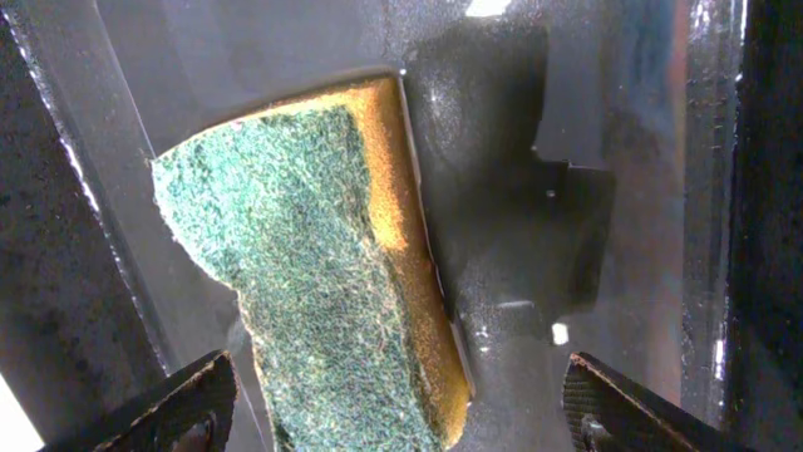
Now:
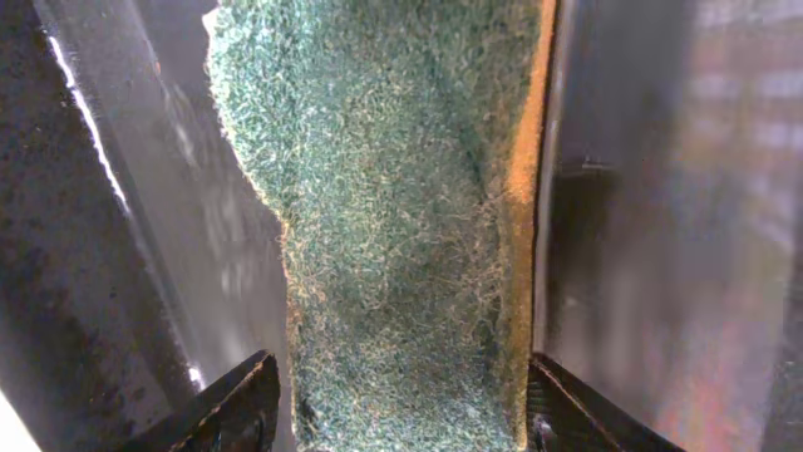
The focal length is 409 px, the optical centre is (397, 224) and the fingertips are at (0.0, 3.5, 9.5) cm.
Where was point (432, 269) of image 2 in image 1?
[337, 309]
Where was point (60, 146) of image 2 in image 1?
[73, 227]
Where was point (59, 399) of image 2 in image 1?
[62, 402]
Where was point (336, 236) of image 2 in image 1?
[267, 296]
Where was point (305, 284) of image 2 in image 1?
[260, 333]
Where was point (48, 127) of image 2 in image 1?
[64, 214]
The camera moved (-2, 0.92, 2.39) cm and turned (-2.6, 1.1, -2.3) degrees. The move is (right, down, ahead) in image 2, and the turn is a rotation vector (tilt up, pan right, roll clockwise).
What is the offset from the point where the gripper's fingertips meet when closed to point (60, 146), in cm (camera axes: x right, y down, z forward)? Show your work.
Match in image 1: (73, 227)
Lens distortion: small
With the camera's turn undone = (73, 227) rotated by (2.6, -1.1, 2.3) degrees = (60, 195)
Disparity in y = 195 − 146 = 49 px
Pixels from centre = 195 − 224 = -29 px
Depth = (focal length × move down − pixels from centre × move ahead) / disparity = (409 × 0.92 − (-29) × 2.39) / 49 = (376.28 − (-69.31)) / 49 = 445.59 / 49 = 9.1 cm
Right of the camera = (x − centre x) × depth / focal length = (60 − 397) × 9.1 / 409 = -7.5 cm
Down from the camera = (y − centre y) × depth / focal length = (146 − 224) × 9.1 / 409 = -1.7 cm
Offset = (right, down, depth) − fingertips = (-7.5, -1.7, 9.1) − (0.0, 3.5, 9.5) = (-7.5, -5.2, -0.4) cm
Between the fingers? no
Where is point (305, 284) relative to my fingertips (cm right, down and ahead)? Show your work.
Match in image 1: (260, 333)
Lens distortion: small
With the camera's turn undone = (260, 333) rotated by (2.6, -1.1, 2.3) degrees = (249, 308)
Disparity in x = 249 − 305 = -56 px
Pixels from centre = 249 − 397 = -148 px
Depth = (focal length × move right − pixels from centre × move ahead) / disparity = (409 × (-2) − (-148) × 2.39) / (-56) = (-818 − (-353.72)) / (-56) = -464.28 / (-56) = 8.3 cm
Right of the camera = (x − centre x) × depth / focal length = (305 − 397) × 8.3 / 409 = -1.9 cm
Down from the camera = (y − centre y) × depth / focal length = (284 − 224) × 8.3 / 409 = 1.2 cm
Offset = (right, down, depth) − fingertips = (-1.9, 1.2, 8.3) − (0.0, 3.5, 9.5) = (-1.9, -2.3, -1.2) cm
Between the fingers? no
